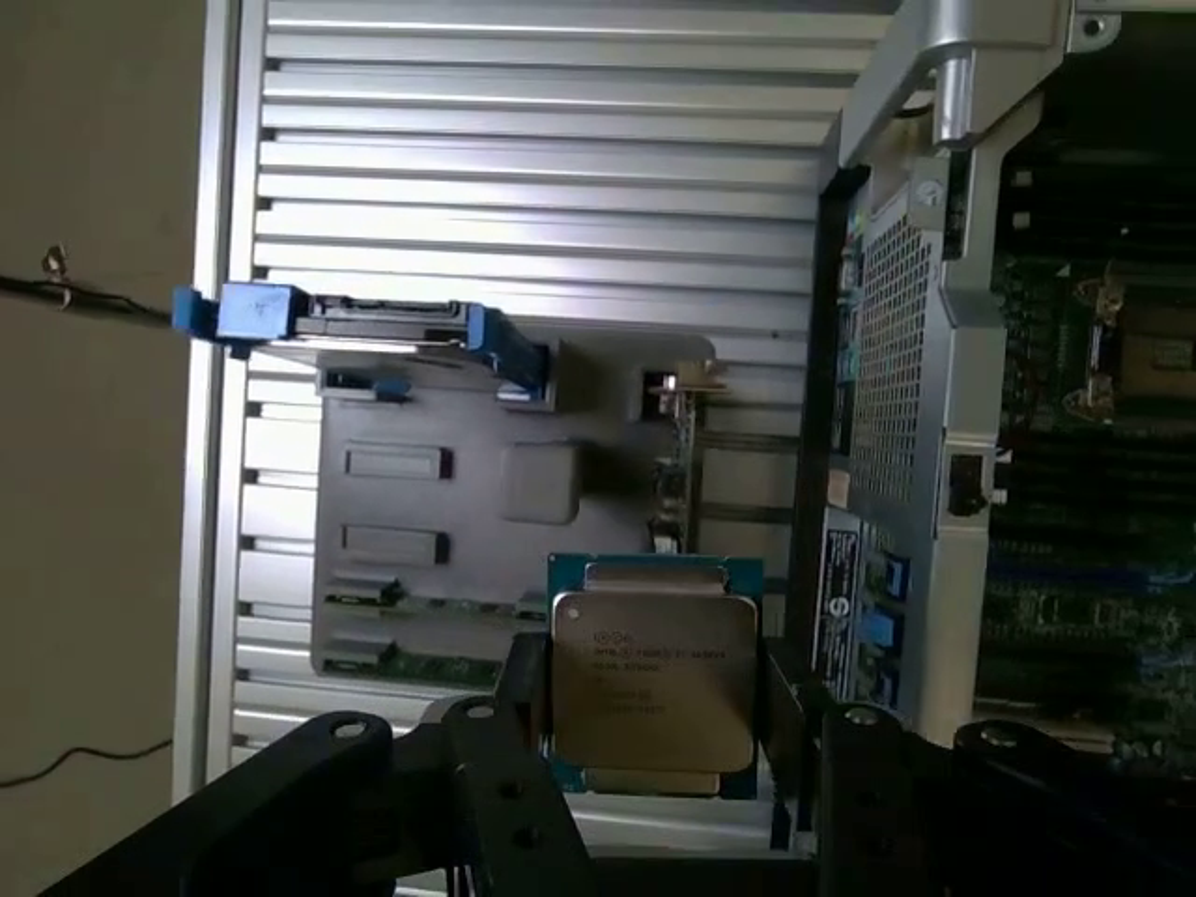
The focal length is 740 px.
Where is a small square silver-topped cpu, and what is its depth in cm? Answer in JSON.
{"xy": [654, 668], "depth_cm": 13.6}
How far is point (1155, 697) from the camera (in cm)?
37.3
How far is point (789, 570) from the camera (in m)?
0.39
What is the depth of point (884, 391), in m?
0.29
